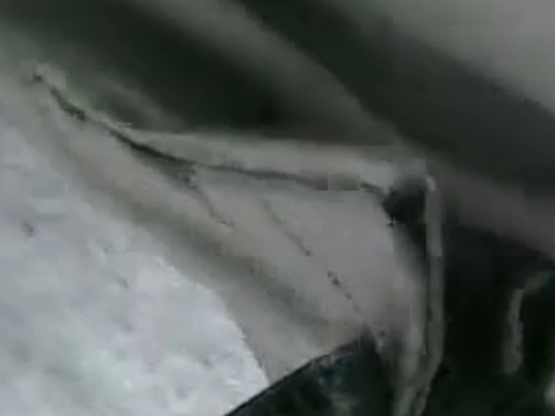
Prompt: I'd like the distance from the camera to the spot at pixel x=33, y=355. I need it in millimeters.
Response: 218 mm

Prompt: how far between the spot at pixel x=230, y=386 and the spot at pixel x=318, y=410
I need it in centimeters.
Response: 9.9 cm

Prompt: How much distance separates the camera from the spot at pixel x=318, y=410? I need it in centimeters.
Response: 11.7 cm

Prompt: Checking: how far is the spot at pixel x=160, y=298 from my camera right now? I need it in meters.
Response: 0.207 m

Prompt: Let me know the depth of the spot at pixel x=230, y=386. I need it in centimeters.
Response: 21.4 cm

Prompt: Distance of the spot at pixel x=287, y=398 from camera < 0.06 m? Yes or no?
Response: no

